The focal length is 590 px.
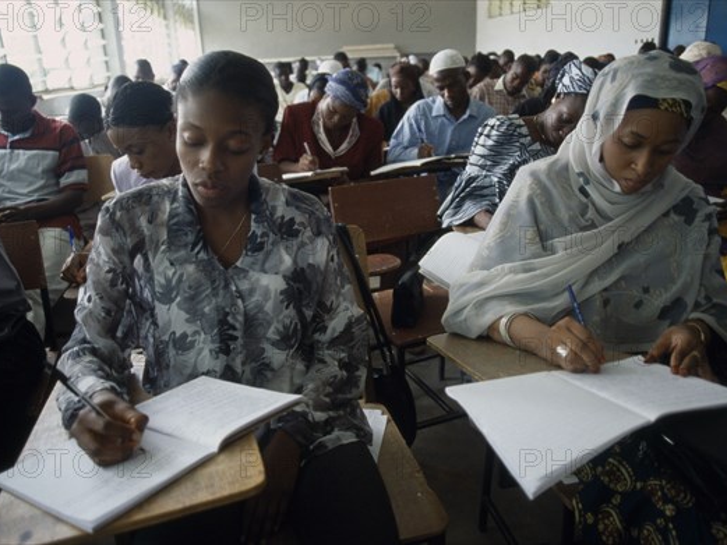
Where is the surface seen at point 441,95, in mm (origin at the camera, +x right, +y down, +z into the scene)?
(566, -1283, 4230)

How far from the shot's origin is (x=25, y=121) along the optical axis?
3.01m

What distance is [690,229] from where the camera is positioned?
4.89ft

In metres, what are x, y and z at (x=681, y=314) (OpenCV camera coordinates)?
(0.80, 0.10, 1.45)

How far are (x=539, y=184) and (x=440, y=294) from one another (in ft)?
2.97

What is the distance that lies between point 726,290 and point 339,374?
1.01 metres

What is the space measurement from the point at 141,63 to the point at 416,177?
4.64m

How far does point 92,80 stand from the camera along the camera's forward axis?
23.6 ft

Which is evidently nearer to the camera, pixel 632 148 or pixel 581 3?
pixel 632 148

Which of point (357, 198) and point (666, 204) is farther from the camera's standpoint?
point (357, 198)

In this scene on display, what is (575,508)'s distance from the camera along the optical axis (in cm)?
124

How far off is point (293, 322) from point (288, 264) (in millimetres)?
120

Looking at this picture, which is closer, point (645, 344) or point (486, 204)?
point (645, 344)

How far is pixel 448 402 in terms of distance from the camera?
2603mm

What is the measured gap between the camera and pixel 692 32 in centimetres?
763

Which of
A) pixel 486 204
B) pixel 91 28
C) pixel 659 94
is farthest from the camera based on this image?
pixel 91 28

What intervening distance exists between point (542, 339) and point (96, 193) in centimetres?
292

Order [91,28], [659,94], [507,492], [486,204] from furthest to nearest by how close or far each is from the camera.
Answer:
[91,28] > [486,204] > [507,492] > [659,94]

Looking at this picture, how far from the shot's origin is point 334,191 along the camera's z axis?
2.63m

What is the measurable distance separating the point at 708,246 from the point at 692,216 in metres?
0.08

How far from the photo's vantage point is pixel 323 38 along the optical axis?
15192 millimetres

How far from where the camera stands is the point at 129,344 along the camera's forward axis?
47.7 inches

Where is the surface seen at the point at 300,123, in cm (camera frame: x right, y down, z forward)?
(-40, -96, 379)
